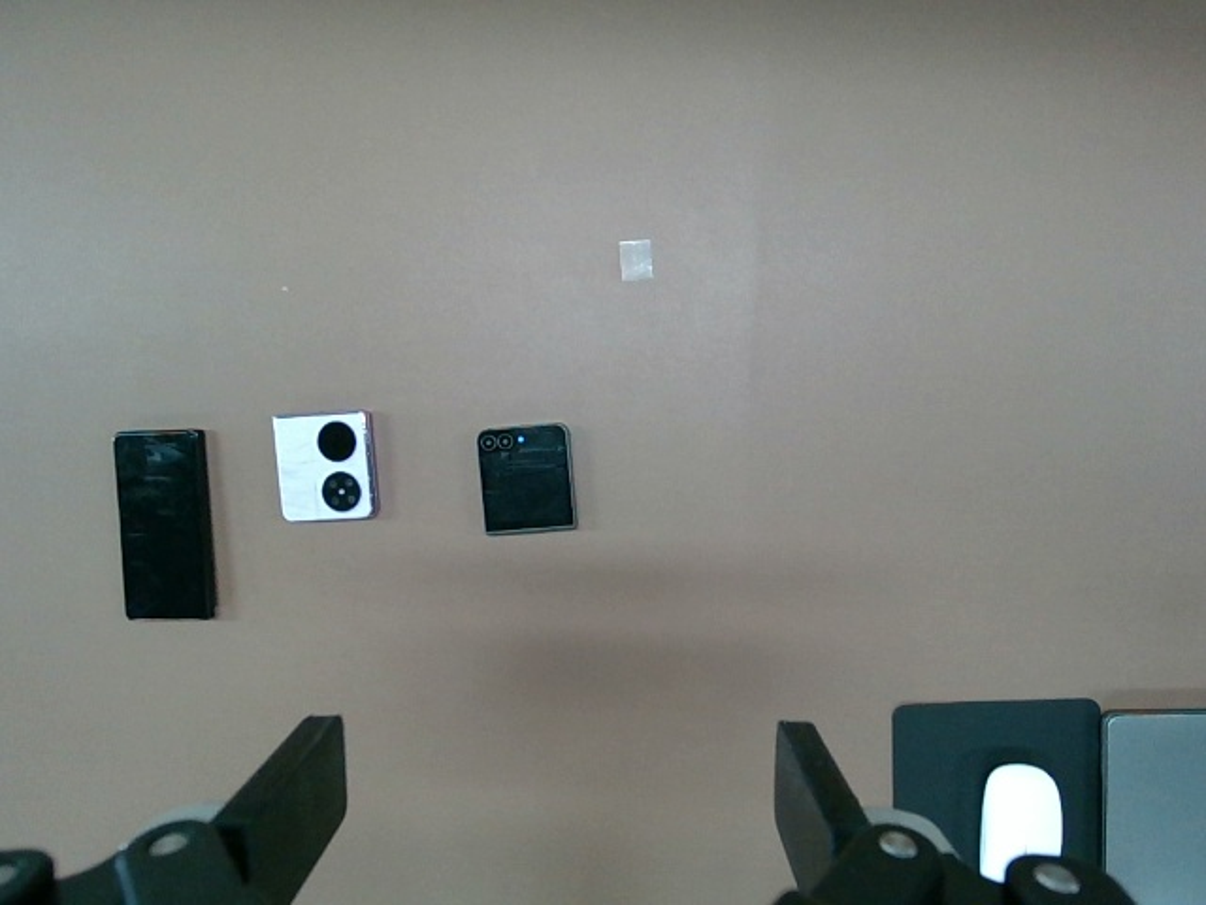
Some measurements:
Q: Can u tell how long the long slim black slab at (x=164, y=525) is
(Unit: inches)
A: Somewhere around 6.1 in.
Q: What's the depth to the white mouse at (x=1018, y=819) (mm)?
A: Close to 569 mm.
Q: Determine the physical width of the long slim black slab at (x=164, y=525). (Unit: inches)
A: I'd estimate 3.0 in.
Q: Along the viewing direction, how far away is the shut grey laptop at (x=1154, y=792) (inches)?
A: Looks like 22.3 in.
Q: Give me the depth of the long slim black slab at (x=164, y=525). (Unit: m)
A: Roughly 0.594 m from the viewpoint.
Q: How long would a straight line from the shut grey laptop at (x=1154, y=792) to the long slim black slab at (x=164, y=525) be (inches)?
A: Looks like 32.2 in.
